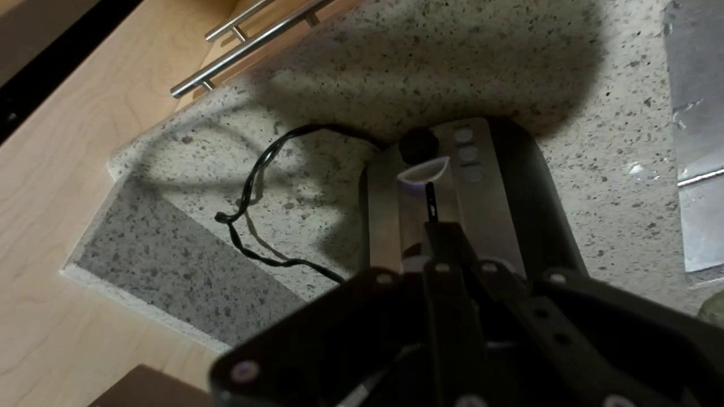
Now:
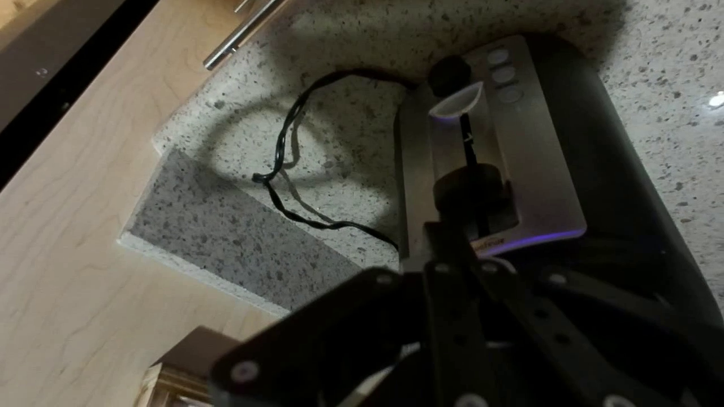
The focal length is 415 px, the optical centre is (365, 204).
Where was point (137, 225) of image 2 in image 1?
[85, 257]
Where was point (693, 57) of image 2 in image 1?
[619, 151]
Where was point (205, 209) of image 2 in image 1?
[157, 240]
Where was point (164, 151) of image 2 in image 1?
[120, 177]
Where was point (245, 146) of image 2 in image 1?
[207, 180]
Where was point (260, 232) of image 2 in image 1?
[212, 266]
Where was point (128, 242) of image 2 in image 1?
[72, 274]
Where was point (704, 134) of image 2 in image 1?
[623, 212]
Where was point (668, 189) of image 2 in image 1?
[592, 254]
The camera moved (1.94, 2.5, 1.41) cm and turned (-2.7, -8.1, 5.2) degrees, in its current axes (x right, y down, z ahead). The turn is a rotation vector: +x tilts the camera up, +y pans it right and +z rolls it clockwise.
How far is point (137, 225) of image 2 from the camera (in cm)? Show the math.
Match in image 1: (85, 257)
Lens distortion: small
Without the rotation = (85, 257) rotated by (2.7, 8.1, -5.2) degrees = (169, 254)
Parallax in x = 169 - 137 = 32 px
Pixels from centre = 169 - 365 = -196 px
Depth = (focal length * move right - pixels from centre * move ahead) / parallax = (415 * 1.94 - (-196) * 1.41) / 32 = (805.1 - (-276.36)) / 32 = 1081.46 / 32 = 33.8 cm
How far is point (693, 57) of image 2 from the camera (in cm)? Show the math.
Match in image 1: (619, 151)
Lens distortion: small
Without the rotation = (619, 151) rotated by (2.7, 8.1, -5.2) degrees = (703, 96)
Parallax in y = 96 - 57 = 39 px
Pixels from centre = 96 - 204 = -108 px
Depth = (focal length * move down - pixels from centre * move ahead) / parallax = (415 * 2.5 - (-108) * 1.41) / 39 = (1037.5 - (-152.28)) / 39 = 1189.78 / 39 = 30.5 cm
